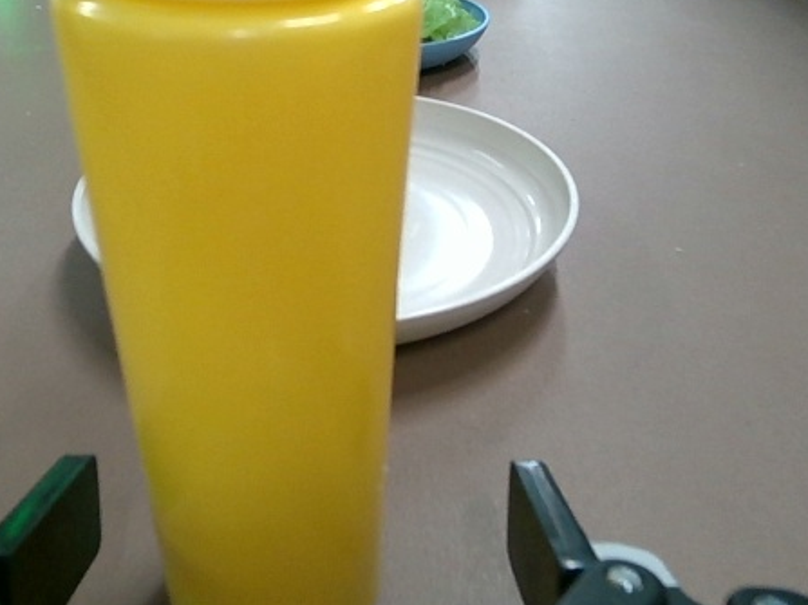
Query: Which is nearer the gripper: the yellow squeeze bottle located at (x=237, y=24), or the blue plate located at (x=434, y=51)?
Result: The yellow squeeze bottle.
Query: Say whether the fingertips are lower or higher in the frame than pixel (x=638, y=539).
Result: Higher.
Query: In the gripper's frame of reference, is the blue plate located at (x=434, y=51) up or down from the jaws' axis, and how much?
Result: Up 13.5 cm.
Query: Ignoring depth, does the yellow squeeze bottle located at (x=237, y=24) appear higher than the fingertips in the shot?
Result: Yes.
